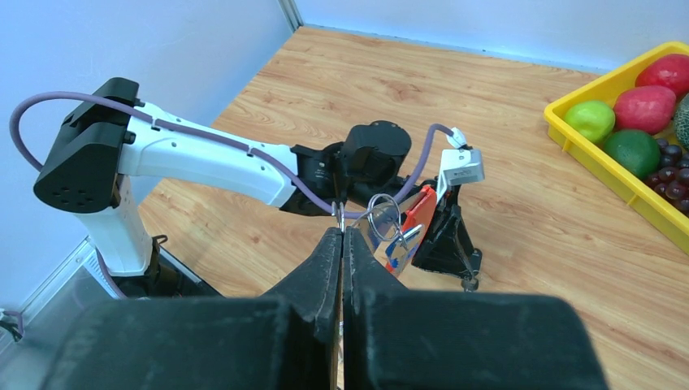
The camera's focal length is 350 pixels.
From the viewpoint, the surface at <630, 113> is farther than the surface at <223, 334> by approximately 48.9 centimetres.
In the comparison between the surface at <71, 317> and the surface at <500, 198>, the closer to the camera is the surface at <500, 198>.
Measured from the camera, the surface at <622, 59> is 62.9 centimetres away.
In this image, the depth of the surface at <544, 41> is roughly 68.3 centimetres.
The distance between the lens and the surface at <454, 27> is 76.9 centimetres.
